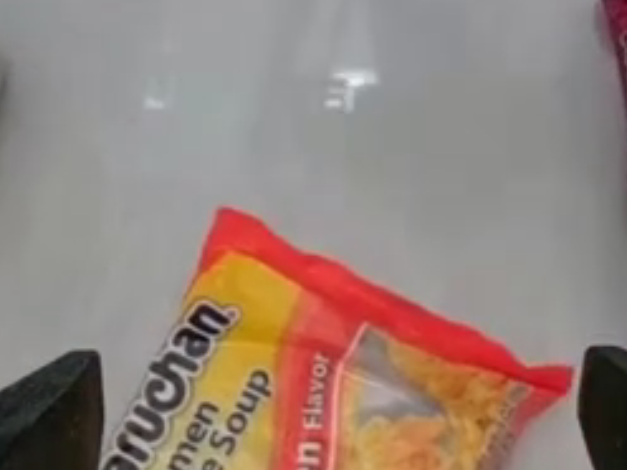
I want to know how far the surface at (x=302, y=425) is from the camera.
1) 1.77 m 2) 0.47 m 3) 0.91 m 4) 0.24 m
4) 0.24 m
Does the surface at (x=79, y=195) lie beyond 0.7 m of the camera?
1) No 2) Yes
1) No
From this vantage point, how far off is the surface at (x=471, y=54)?
1) 0.68 m 2) 0.32 m
2) 0.32 m
what is distance of the surface at (x=223, y=266) to the camera
1) 0.08 m 2) 0.18 m 3) 0.12 m 4) 0.27 m
4) 0.27 m
depth of the surface at (x=165, y=246)
1) 0.30 m 2) 0.16 m
1) 0.30 m
what depth is the surface at (x=241, y=59) at
1) 0.33 m 2) 0.48 m
1) 0.33 m
